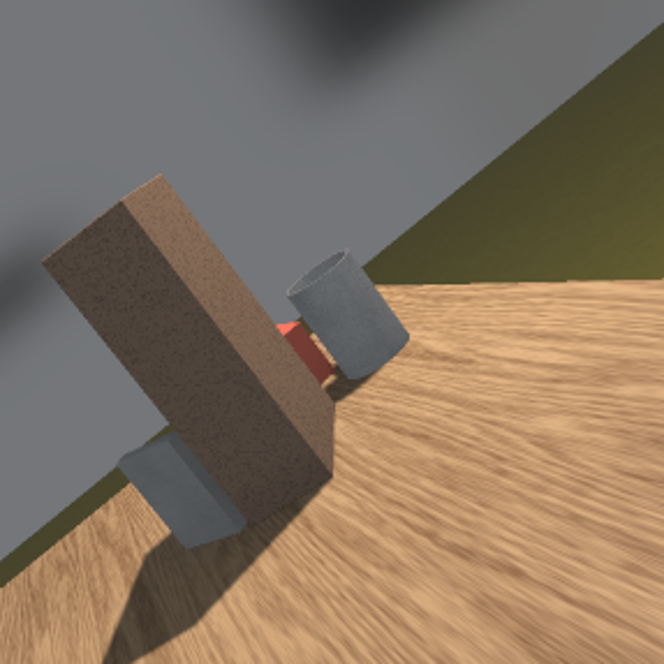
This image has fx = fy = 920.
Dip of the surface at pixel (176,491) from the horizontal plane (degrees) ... 90 deg
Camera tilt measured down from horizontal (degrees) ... 13 deg
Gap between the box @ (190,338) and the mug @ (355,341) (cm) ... 3.7 cm
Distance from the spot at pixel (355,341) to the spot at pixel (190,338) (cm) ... 20.5 cm
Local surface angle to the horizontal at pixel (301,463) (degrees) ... 90 deg
